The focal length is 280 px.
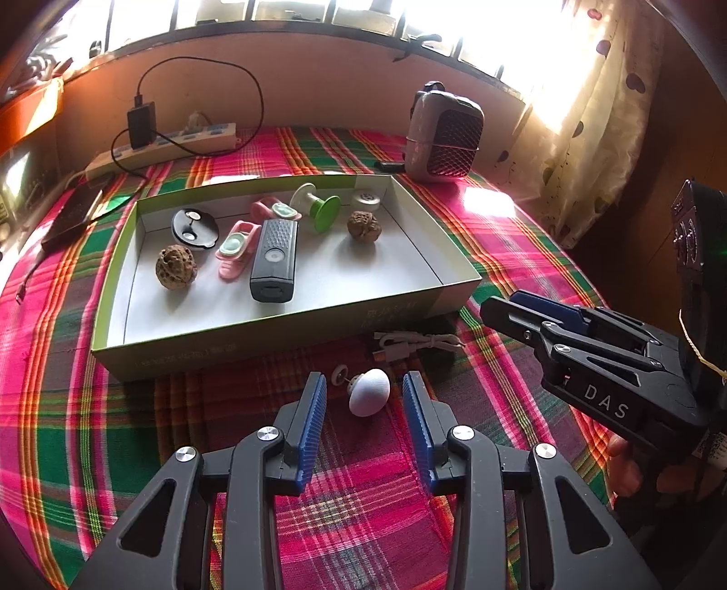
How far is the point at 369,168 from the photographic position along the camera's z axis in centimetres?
35.2

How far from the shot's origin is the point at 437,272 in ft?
0.732

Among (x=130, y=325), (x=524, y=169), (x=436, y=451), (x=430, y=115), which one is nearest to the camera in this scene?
(x=436, y=451)

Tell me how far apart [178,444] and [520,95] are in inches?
34.79

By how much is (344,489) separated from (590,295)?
373 mm

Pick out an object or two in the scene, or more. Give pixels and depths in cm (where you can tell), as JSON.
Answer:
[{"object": "coiled white cable", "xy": [409, 342]}, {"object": "black disc", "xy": [195, 225], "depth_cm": 18.1}, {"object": "phone", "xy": [73, 213]}, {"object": "shallow grey box", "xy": [282, 336], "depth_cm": 14.0}, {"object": "white egg-shaped knob", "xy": [369, 392], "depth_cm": 13.0}, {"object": "green spool", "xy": [325, 210], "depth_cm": 21.0}]

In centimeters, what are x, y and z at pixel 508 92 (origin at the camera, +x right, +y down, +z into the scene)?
(36.1, -53.9, 47.1)

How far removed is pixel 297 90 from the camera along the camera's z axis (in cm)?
38.4

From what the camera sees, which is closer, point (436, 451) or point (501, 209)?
point (436, 451)

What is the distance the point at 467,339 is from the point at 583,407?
0.115 metres

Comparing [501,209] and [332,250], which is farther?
[501,209]

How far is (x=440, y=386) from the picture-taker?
16.4 cm

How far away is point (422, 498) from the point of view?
0.118 meters

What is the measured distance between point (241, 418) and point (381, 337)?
0.091 m

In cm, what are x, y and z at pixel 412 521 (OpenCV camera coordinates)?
(2.4, 10.7, 10.9)

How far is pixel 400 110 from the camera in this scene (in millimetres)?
473

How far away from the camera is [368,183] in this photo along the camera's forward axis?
252 mm

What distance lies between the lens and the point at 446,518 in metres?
0.111
